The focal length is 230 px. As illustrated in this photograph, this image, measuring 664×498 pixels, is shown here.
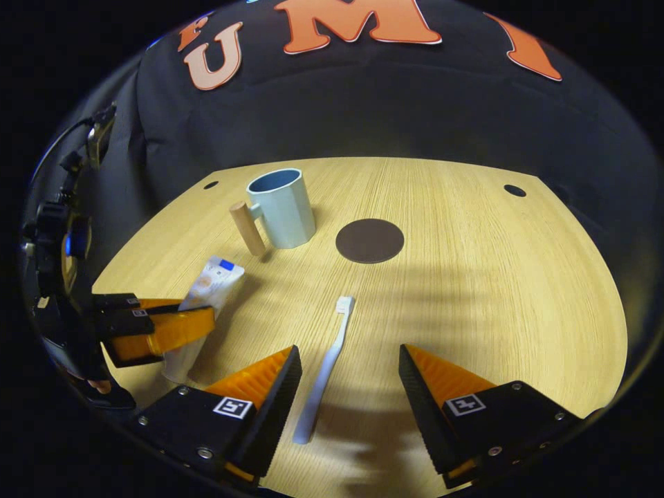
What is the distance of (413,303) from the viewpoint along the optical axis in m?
0.191

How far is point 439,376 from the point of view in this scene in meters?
0.087

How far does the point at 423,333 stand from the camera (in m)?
0.166

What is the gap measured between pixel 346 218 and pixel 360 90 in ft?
1.058

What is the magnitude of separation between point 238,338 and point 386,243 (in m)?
0.200

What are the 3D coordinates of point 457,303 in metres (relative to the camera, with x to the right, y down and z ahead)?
(0.117, 0.058, 0.179)

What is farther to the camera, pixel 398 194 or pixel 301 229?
pixel 398 194

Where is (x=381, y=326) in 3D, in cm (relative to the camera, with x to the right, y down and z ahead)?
(4.3, 7.6, 18.0)

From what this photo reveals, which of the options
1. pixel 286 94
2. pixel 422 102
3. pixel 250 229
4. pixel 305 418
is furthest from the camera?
pixel 286 94

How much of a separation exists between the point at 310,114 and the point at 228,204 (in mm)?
296

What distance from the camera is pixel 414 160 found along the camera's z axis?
43.6 cm

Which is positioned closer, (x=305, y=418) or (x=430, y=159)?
(x=305, y=418)

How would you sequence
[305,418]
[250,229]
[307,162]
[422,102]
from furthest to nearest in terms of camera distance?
[307,162] > [422,102] > [250,229] > [305,418]

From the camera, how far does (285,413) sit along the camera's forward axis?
0.086m

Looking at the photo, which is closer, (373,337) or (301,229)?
(373,337)

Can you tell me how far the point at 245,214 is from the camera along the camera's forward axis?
21.7 centimetres

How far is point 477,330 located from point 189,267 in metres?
0.377

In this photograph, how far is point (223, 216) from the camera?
15.19 inches

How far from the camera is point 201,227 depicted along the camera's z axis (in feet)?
1.231

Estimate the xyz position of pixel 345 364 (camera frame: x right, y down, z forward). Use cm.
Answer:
(1.0, 10.7, 15.8)

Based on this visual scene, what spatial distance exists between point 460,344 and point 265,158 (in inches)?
25.94

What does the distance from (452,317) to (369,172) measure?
34.6 cm

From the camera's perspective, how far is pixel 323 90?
36.5 cm
